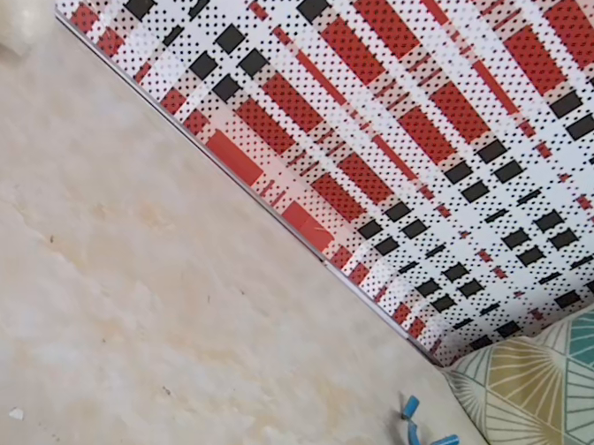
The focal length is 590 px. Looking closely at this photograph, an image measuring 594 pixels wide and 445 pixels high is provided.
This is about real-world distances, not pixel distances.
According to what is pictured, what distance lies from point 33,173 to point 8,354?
11.8 centimetres

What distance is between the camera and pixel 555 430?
0.68 meters

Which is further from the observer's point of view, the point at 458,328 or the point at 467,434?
the point at 458,328

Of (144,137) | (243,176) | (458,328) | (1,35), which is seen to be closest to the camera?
(1,35)

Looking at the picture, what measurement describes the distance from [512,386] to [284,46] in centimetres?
41.1

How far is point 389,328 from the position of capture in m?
0.67

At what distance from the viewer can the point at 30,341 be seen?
0.25 metres

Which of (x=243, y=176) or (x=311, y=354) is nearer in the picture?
(x=311, y=354)

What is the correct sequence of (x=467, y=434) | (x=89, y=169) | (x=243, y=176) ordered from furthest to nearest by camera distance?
1. (x=467, y=434)
2. (x=243, y=176)
3. (x=89, y=169)

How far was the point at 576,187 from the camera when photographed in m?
0.69

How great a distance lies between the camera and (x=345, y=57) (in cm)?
57.9

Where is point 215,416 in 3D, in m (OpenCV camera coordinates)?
(-0.048, 0.105, 0.339)

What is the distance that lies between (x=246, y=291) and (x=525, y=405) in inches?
14.84

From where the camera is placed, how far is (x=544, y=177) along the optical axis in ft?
2.23

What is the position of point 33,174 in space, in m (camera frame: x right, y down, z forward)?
(-0.151, -0.027, 0.318)

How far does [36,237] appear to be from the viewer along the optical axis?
0.29 metres

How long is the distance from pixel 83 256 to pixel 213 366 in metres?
0.10

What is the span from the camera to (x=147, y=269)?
0.36 meters

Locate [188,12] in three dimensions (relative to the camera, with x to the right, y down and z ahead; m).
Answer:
(-0.099, -0.175, 0.534)

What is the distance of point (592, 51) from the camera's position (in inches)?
23.72

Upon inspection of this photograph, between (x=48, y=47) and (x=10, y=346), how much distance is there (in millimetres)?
247

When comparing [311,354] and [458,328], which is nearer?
[311,354]

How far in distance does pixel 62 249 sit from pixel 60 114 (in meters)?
0.11
